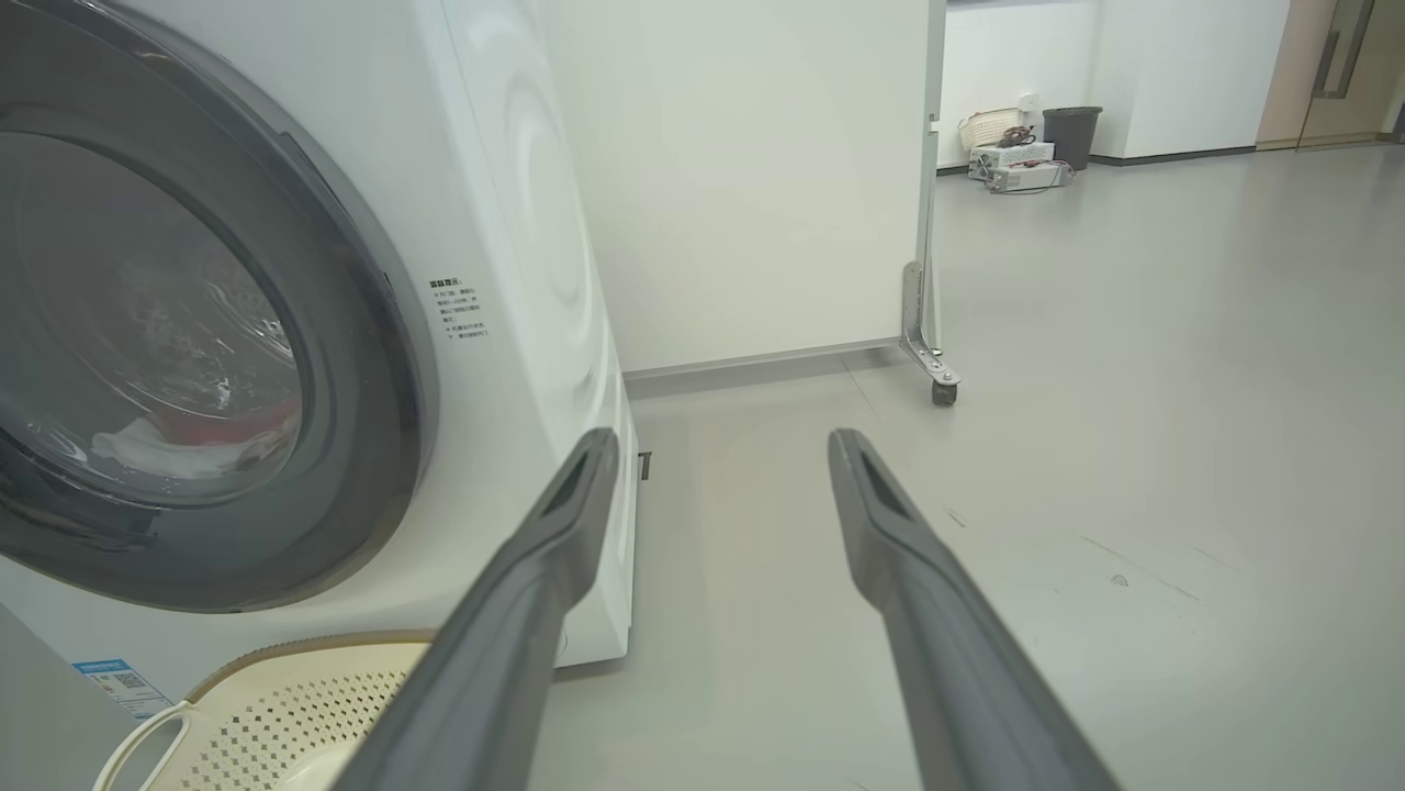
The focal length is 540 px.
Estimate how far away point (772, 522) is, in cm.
75.4
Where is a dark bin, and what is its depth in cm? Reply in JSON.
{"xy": [1070, 122], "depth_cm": 232.2}
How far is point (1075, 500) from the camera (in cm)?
69.7
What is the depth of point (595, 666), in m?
0.592
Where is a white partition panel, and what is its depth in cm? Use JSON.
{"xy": [759, 165], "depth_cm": 85.2}
